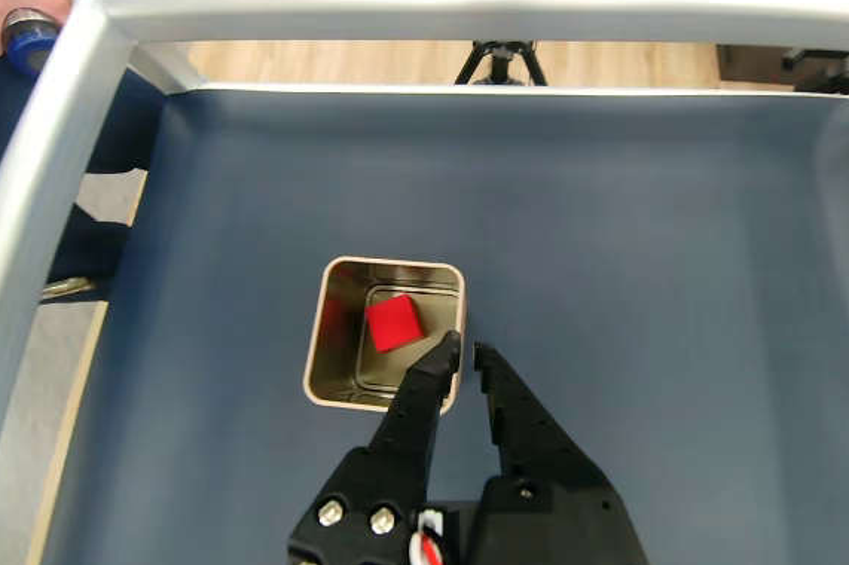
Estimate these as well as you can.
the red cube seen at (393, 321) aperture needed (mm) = 35
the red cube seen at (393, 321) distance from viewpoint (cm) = 25
